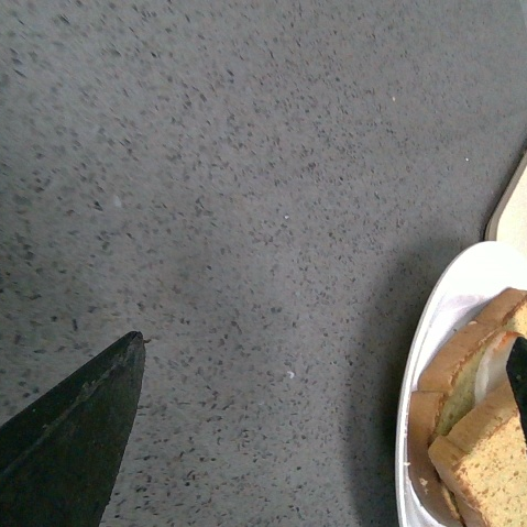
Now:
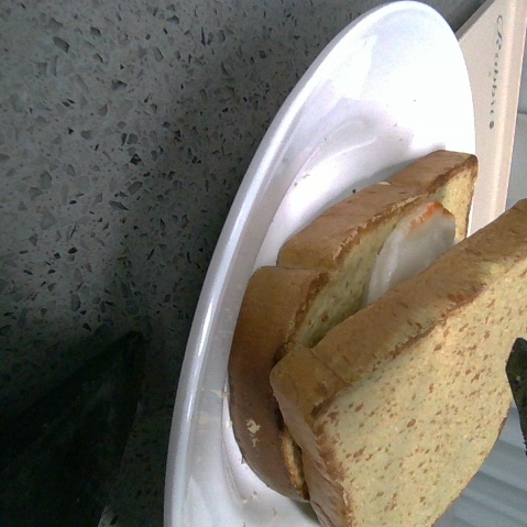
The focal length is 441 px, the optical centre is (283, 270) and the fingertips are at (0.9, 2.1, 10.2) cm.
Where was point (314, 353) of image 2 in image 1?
[447, 438]
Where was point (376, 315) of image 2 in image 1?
[477, 415]
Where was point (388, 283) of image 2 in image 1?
[485, 388]
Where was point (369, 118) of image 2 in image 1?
[460, 297]
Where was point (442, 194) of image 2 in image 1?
[513, 322]
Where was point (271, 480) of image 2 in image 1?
[440, 515]
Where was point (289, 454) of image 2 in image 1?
[447, 497]
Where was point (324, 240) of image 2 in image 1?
[441, 373]
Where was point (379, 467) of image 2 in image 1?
[502, 501]
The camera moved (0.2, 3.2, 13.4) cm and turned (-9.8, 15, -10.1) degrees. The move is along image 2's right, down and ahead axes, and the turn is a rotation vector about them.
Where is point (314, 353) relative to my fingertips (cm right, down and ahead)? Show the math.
In image 1: (447, 438)
Lens distortion: small, but there's too little parallax to triangulate reliably
Depth ~ 11.2 cm
Right of the camera = (x - centre x) * depth / focal length = (314 - 283) * 11.2 / 441 = 0.8 cm
Down from the camera = (y - centre y) * depth / focal length = (353 - 270) * 11.2 / 441 = 2.1 cm
From the fingertips = (right, down, depth) - fingertips = (0.8, 2.1, 11.2) - (0.9, 2.1, 10.2) = (-0.1, 0.0, 1.0) cm
Between the fingers? maybe
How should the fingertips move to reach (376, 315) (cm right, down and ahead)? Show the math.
In image 1: (477, 415)
Lens distortion: too large to triangulate
Depth ~ 11.7 cm
Right of the camera = (x - centre x) * depth / focal length = (376 - 283) * 11.7 / 441 = 2.5 cm
Down from the camera = (y - centre y) * depth / focal length = (315 - 270) * 11.7 / 441 = 1.2 cm
From the fingertips = (right, down, depth) - fingertips = (2.5, 1.2, 11.7) - (0.9, 2.1, 10.2) = (1.6, -0.9, 1.5) cm
Between the fingers? no
